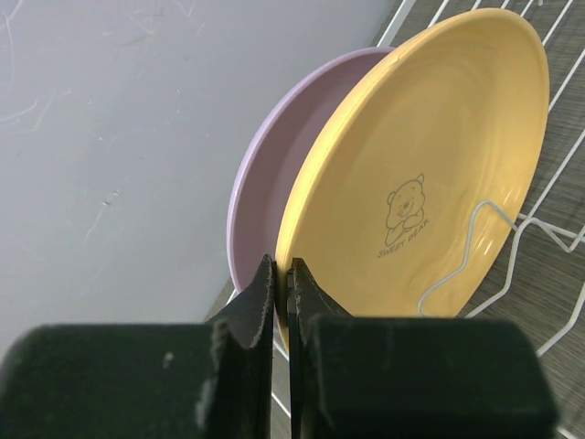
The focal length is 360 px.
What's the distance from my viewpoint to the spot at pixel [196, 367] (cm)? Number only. 3.2
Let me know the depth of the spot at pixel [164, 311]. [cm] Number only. 45.3
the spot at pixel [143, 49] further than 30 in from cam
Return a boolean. false
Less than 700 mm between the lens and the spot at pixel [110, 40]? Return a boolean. true
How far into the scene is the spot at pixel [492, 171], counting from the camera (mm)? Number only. 207
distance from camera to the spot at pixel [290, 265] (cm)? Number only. 12.7
